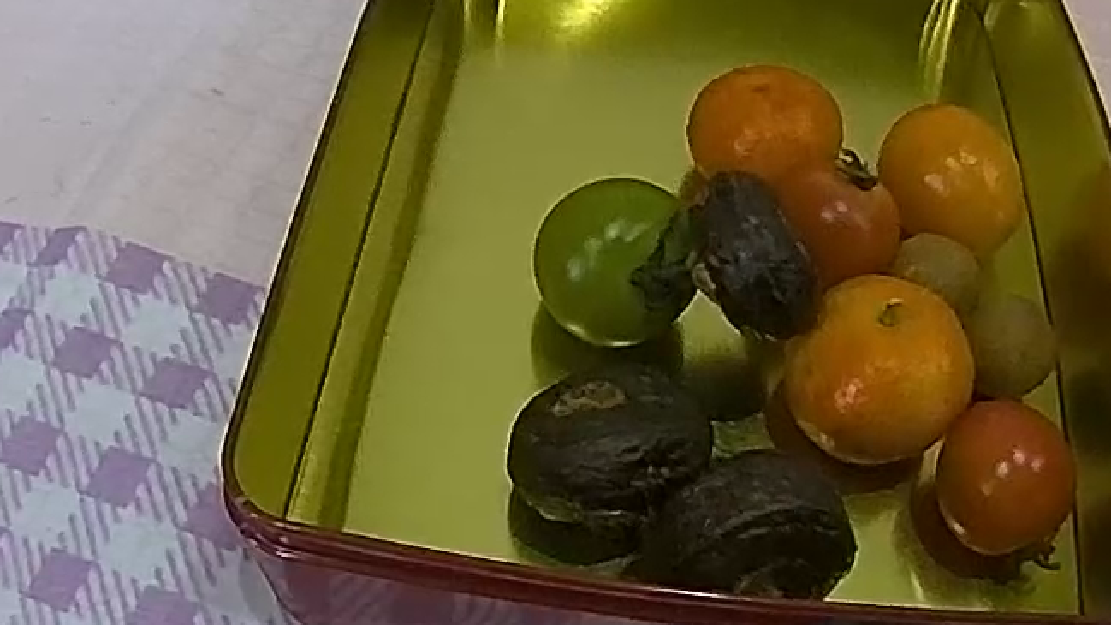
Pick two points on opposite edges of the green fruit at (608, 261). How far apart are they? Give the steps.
Physical span ≈ 3.6 cm
Edge pixels: (598, 182), (620, 346)
Apparent span = sqrt((620 - 598)^2 + (346 - 182)^2) = 165 px
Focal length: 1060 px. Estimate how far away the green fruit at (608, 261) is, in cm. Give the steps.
Distance = focal length * physical span / apparent span = 1060 * 3.6 / 165 = 23.1 cm
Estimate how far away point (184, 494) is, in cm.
22.7
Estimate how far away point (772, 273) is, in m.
0.195
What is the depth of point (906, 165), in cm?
23.4
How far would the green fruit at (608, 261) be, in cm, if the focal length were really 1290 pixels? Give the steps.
Distance = focal length * physical span / apparent span = 1290 * 3.6 / 165 = 28.1 cm
